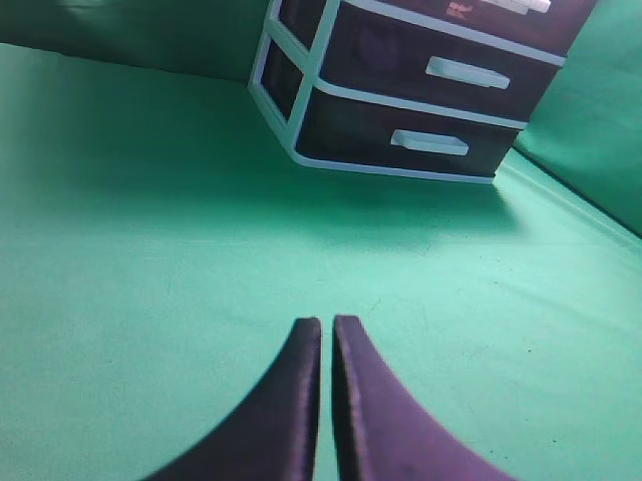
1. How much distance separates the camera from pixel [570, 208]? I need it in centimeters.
77.1 cm
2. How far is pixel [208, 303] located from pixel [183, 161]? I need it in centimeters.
20.4 cm
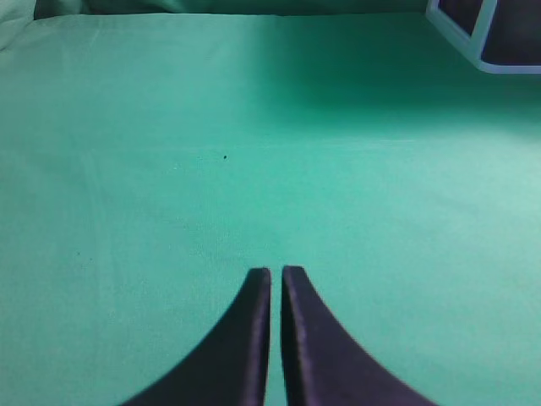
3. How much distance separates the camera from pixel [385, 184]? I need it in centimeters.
35.2 cm
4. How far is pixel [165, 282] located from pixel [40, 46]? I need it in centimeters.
46.2 cm
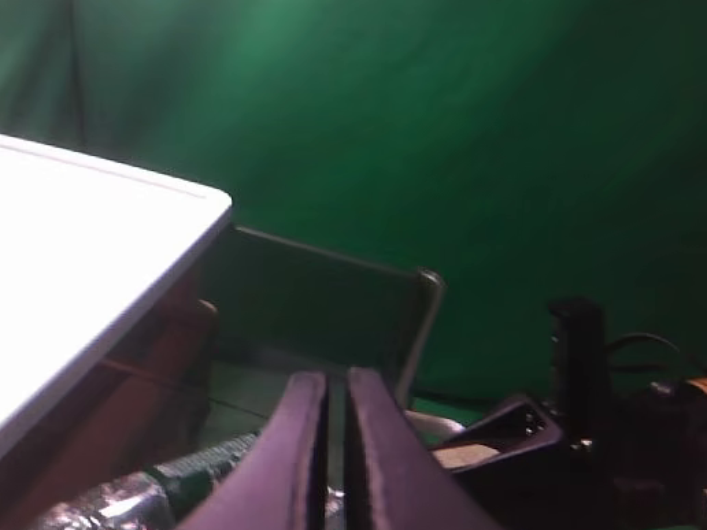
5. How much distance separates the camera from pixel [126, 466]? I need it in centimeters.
40.0 cm
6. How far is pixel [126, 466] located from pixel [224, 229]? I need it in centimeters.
16.5 cm
